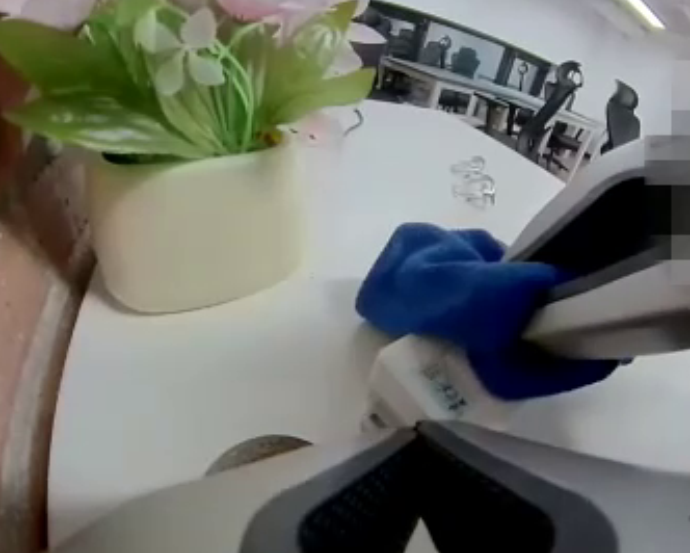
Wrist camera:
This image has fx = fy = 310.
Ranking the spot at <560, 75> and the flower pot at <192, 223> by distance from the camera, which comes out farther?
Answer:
the spot at <560, 75>
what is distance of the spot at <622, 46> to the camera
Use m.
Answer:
roughly 2.630 m
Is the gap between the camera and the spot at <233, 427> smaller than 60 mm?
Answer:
no
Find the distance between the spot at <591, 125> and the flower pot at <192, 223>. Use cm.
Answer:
roughly 382.3 cm
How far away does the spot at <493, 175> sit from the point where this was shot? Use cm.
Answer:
roughly 39.7 cm
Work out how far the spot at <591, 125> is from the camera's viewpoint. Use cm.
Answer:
roughly 244.6 cm
